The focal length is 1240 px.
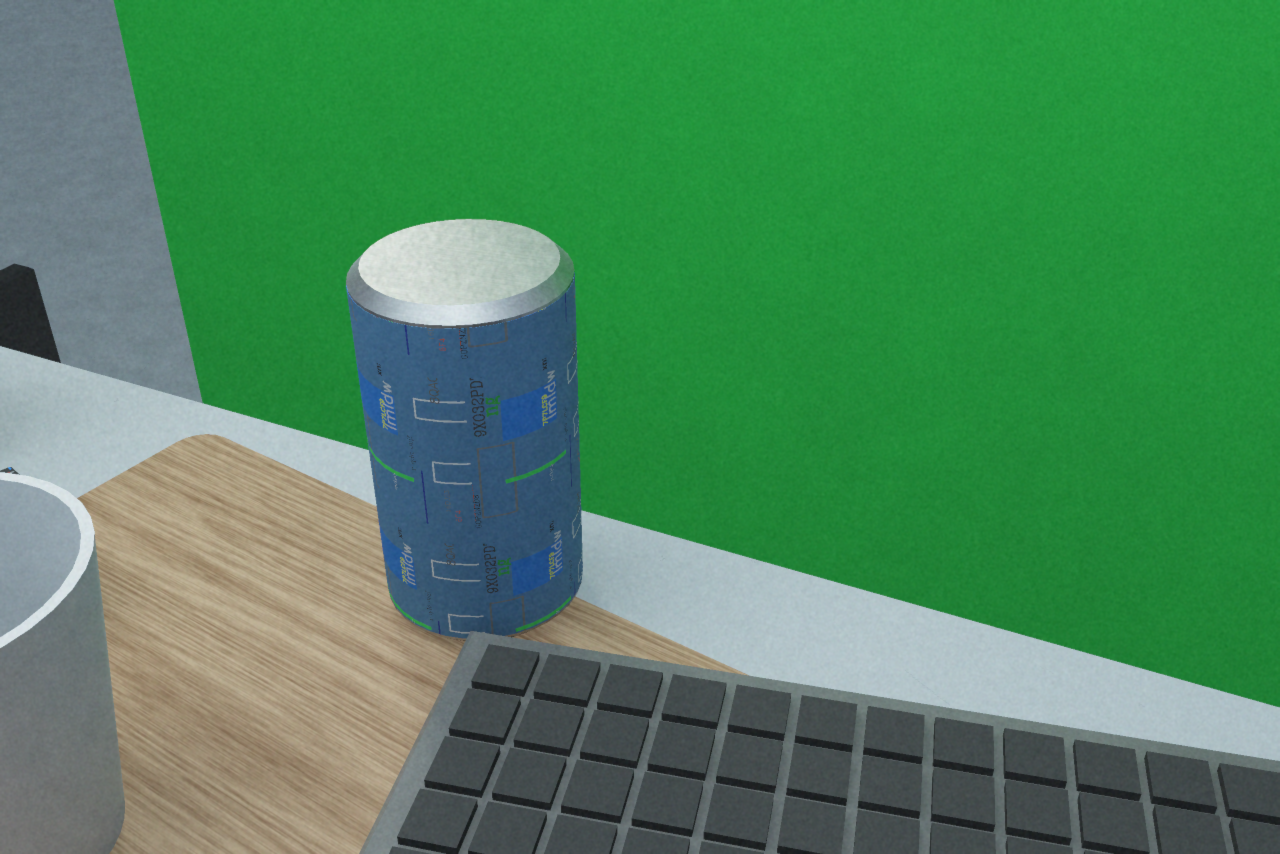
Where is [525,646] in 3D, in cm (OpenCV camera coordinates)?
(-3.5, 6.7, 37.9)

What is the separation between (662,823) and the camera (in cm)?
32.0

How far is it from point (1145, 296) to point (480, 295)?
408mm

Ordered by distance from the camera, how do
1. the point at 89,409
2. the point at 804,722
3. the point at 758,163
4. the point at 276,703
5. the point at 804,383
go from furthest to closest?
the point at 804,383 > the point at 758,163 > the point at 89,409 > the point at 276,703 > the point at 804,722

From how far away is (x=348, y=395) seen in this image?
0.899 metres

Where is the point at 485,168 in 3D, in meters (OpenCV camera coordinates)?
(-0.093, -0.156, 0.749)

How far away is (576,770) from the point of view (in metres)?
0.334

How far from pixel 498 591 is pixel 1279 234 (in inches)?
16.44

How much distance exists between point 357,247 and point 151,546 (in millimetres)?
415

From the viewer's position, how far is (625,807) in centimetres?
32.8

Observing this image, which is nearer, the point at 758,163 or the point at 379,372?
the point at 379,372

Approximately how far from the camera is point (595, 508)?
852mm

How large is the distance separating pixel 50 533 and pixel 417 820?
0.120m

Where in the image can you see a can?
[472, 422]

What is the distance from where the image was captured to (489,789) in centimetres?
33.3

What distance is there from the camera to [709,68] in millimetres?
656

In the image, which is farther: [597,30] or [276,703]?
[597,30]

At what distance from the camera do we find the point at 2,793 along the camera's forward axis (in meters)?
0.287
